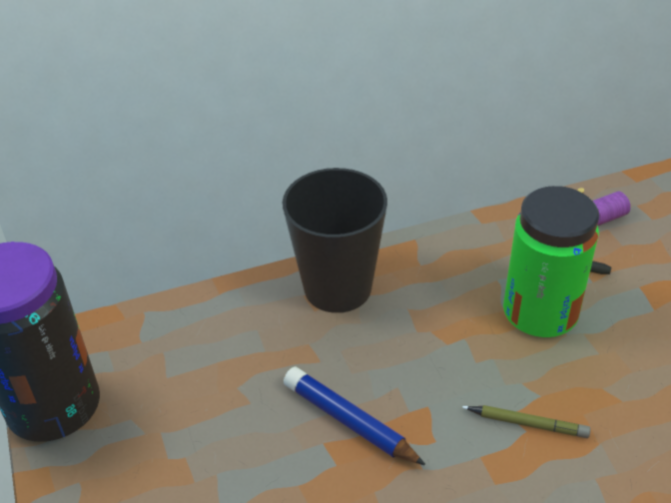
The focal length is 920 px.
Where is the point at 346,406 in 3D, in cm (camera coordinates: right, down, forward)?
(0.9, 12.2, 72.3)

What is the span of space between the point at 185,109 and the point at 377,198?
1.386ft

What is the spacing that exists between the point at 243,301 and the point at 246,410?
0.12 meters

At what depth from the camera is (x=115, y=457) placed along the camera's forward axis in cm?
71.6

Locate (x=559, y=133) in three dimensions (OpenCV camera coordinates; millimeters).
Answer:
(334, -176, 1370)

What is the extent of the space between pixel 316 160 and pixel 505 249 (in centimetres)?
43.6

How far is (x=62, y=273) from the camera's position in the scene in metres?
1.23

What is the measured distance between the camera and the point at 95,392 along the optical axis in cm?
73.7

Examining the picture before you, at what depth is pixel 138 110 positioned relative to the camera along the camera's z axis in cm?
110.1

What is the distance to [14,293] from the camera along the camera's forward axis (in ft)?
2.07

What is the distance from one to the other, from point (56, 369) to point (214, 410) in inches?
5.24

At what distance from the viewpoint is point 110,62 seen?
41.25 inches

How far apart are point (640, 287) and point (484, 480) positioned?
25.5cm

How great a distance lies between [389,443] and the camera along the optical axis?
69.9 cm

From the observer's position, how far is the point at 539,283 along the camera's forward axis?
742mm

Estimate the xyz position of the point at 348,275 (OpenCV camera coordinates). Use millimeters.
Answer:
(11, 21, 778)

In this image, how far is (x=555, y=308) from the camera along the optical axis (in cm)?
75.8
